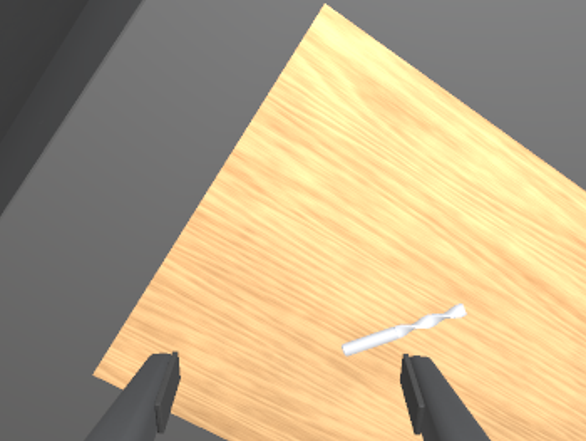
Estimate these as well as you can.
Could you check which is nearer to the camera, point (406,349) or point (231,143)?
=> point (231,143)
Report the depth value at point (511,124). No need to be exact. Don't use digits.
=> twenty-eight centimetres
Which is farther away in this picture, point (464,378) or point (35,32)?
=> point (35,32)
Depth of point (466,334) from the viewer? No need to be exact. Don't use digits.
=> thirty-three centimetres
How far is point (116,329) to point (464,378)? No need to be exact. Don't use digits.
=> twenty-four centimetres
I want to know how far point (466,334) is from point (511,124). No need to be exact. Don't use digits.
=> fourteen centimetres
